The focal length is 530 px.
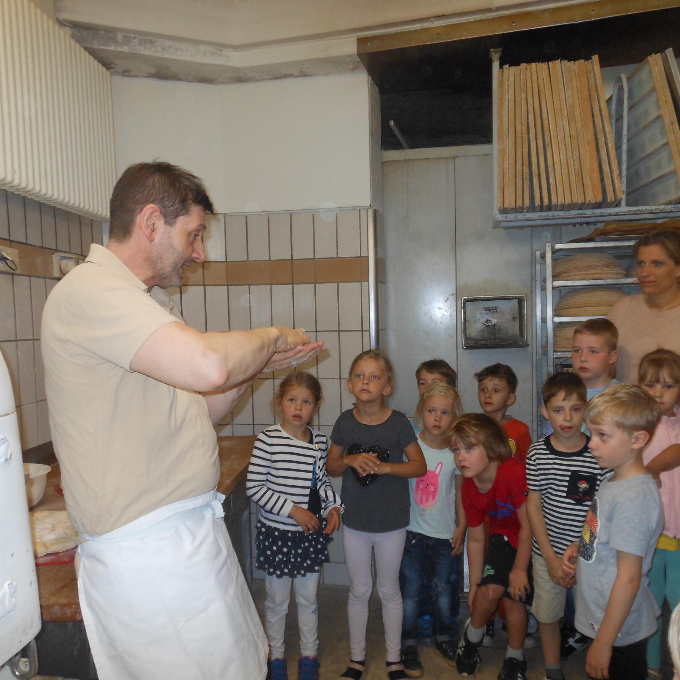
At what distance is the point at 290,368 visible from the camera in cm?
312

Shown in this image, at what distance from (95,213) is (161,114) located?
751 millimetres

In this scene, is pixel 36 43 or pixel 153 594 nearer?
pixel 153 594

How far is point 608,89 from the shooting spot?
2.95m

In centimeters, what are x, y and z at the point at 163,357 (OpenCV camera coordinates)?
(-35, 3, 105)

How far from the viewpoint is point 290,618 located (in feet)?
9.06

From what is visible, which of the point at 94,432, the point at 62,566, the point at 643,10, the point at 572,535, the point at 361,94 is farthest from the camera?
the point at 361,94

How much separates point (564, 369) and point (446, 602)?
49.9 inches

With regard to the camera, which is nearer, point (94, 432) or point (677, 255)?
point (94, 432)

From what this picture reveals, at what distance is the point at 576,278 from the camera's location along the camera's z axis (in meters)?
2.68

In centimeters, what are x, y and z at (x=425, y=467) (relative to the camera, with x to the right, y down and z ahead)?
(37, 55, 228)

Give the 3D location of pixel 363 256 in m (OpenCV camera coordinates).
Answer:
(0.13, -0.47, 2.96)

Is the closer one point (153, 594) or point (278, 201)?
point (153, 594)

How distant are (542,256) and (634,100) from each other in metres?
0.89

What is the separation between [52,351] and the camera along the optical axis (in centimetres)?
118

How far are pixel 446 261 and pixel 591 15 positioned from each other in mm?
1445

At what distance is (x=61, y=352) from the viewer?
3.81 feet

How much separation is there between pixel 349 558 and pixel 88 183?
2.16 m

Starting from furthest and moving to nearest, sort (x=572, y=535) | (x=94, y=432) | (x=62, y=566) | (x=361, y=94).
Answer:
1. (x=361, y=94)
2. (x=572, y=535)
3. (x=62, y=566)
4. (x=94, y=432)

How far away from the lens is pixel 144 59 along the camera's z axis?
8.95 ft

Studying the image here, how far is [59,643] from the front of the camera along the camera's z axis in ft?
4.65

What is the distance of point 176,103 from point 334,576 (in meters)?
2.84

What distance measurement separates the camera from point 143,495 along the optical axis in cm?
122
